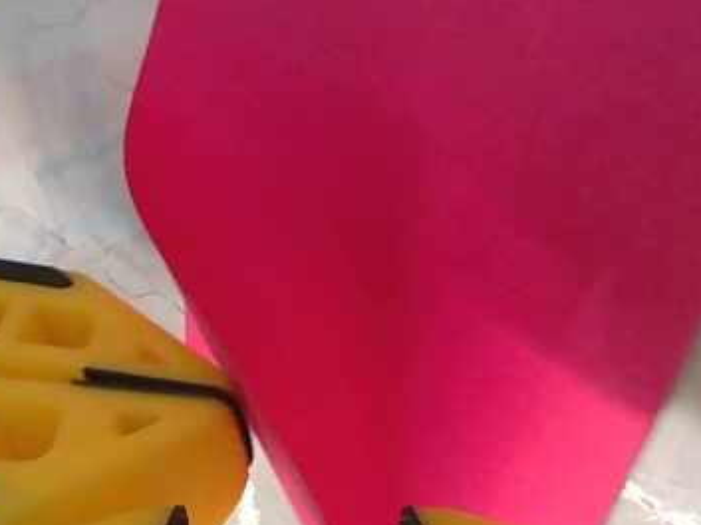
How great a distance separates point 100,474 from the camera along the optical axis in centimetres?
8.8

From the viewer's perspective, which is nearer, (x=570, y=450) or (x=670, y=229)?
(x=670, y=229)

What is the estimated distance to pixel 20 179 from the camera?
0.204 m

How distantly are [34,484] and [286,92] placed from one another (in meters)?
0.069

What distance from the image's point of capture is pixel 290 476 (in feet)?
0.503

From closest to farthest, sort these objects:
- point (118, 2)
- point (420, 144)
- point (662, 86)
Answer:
point (662, 86) < point (420, 144) < point (118, 2)

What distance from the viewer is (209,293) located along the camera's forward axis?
15.3cm

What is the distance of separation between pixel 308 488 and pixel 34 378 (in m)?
0.065

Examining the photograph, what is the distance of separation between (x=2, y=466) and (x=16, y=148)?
0.134 metres

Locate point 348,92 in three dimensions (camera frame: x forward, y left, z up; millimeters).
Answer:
(115, 0, 25)

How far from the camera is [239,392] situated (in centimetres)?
11.1

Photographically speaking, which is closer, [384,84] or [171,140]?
[384,84]

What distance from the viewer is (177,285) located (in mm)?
158

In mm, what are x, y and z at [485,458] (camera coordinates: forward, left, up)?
(126, -21, -31)

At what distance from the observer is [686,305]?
0.095 metres

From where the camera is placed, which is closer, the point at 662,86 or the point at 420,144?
the point at 662,86

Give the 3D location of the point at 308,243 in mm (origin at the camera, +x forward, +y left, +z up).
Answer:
(133, 7, 3)

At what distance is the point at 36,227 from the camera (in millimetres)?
210

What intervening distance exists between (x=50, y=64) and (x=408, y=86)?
0.326 ft

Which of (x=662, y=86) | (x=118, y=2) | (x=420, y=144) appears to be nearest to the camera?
(x=662, y=86)

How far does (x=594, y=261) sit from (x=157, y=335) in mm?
62

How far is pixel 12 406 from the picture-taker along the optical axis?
3.69 inches

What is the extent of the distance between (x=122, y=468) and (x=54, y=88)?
0.112 m
